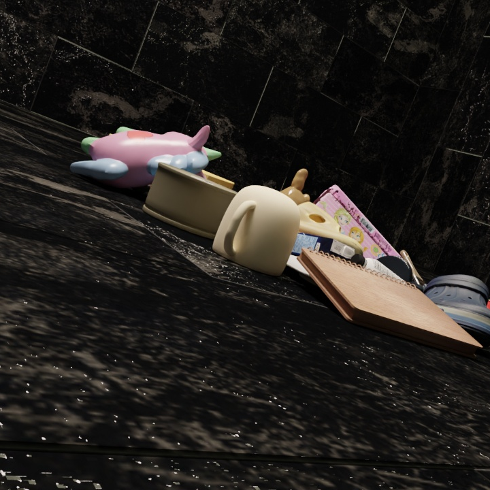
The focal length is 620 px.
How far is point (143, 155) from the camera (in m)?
0.97
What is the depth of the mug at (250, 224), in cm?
79.0
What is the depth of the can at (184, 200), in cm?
91.8
